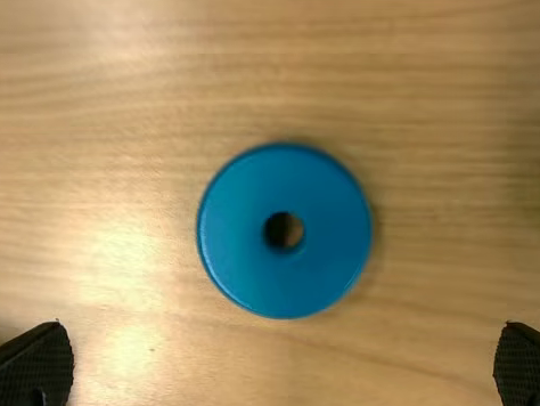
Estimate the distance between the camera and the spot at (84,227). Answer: 191 mm
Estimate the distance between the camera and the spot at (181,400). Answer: 192 mm
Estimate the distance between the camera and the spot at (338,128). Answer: 180 mm
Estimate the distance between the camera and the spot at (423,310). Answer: 182 mm
